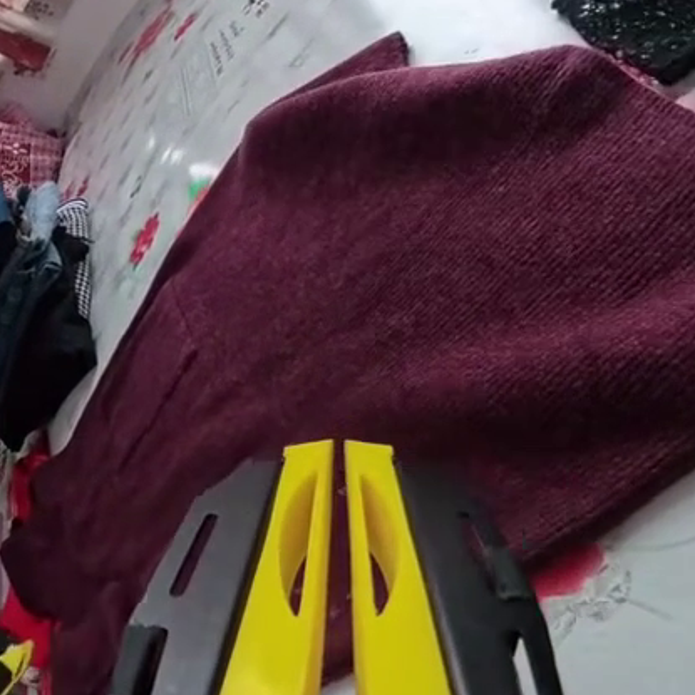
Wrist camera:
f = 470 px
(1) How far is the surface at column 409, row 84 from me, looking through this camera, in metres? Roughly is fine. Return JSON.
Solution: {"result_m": 0.32}
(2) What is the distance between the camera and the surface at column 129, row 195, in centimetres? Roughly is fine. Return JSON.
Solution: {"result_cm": 80}
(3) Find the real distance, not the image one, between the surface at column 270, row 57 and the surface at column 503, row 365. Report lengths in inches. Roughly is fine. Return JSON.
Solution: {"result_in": 22}
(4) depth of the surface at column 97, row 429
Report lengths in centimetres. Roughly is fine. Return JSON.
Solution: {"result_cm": 56}
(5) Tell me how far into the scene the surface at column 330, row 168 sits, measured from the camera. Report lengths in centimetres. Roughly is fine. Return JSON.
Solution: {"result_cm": 39}
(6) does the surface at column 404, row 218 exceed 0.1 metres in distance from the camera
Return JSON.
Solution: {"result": true}
